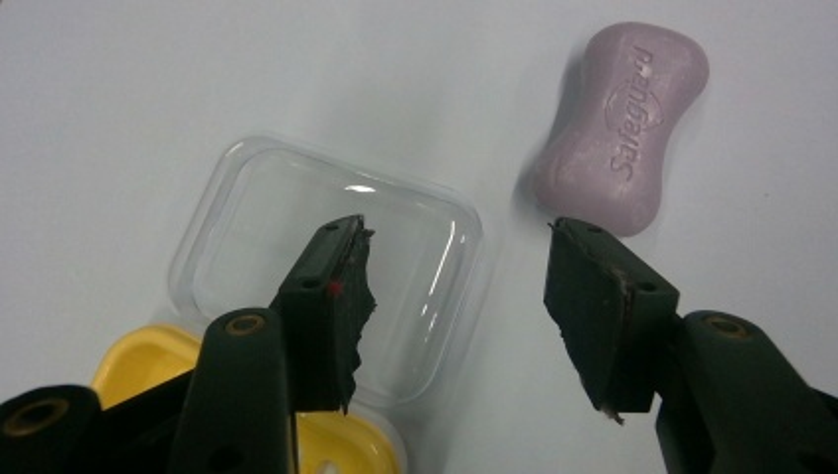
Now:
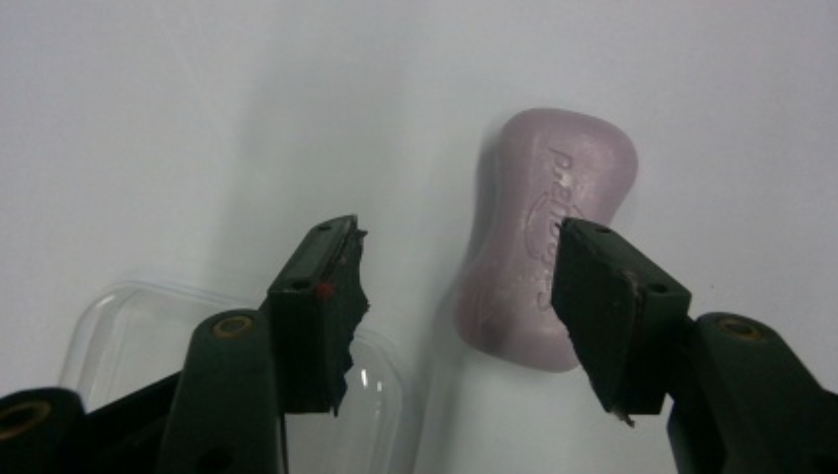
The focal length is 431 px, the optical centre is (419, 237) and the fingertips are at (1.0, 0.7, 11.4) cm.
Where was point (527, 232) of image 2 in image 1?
[607, 110]
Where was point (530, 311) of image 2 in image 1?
[604, 170]
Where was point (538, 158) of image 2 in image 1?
[623, 53]
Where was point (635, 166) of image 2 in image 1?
[707, 71]
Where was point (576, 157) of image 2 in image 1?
[656, 54]
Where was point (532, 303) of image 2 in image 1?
[606, 164]
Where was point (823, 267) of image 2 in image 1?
out of view
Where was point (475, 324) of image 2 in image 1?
[555, 181]
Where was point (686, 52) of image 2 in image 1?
out of view
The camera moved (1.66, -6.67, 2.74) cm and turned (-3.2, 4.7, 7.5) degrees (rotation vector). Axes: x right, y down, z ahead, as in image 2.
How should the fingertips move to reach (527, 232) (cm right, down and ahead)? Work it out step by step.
Match in image 1: (607, 110)
Lens distortion: small
Without the rotation = (607, 110) rotated by (3.2, -4.7, -7.5) degrees = (550, 67)
Disparity in y = 67 - 232 = -165 px
Pixels from centre = 67 - 237 = -170 px
Depth = (focal length * move down - pixels from centre * move ahead) / disparity = (431 * (-6.67) - (-170) * 2.74) / (-165) = (-2874.77 - (-465.8)) / (-165) = -2408.97 / (-165) = 14.6 cm
Right of the camera = (x - centre x) * depth / focal length = (527 - 419) * 14.6 / 431 = 3.7 cm
Down from the camera = (y - centre y) * depth / focal length = (232 - 237) * 14.6 / 431 = -0.2 cm
Offset = (right, down, depth) - fingertips = (3.7, -0.2, 14.6) - (1.0, 0.7, 11.4) = (2.7, -0.9, 3.2) cm
Between the fingers? no
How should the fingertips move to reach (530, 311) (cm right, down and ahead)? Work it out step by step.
Match in image 1: (604, 170)
Lens distortion: small
Without the rotation = (604, 170) rotated by (3.2, -4.7, -7.5) degrees = (554, 127)
Disparity in y = 127 - 311 = -184 px
Pixels from centre = 127 - 237 = -110 px
Depth = (focal length * move down - pixels from centre * move ahead) / disparity = (431 * (-6.67) - (-110) * 2.74) / (-184) = (-2874.77 - (-301.4)) / (-184) = -2573.37 / (-184) = 14.0 cm
Right of the camera = (x - centre x) * depth / focal length = (530 - 419) * 14.0 / 431 = 3.6 cm
Down from the camera = (y - centre y) * depth / focal length = (311 - 237) * 14.0 / 431 = 2.4 cm
Offset = (right, down, depth) - fingertips = (3.6, 2.4, 14.0) - (1.0, 0.7, 11.4) = (2.6, 1.7, 2.6) cm
Between the fingers? no
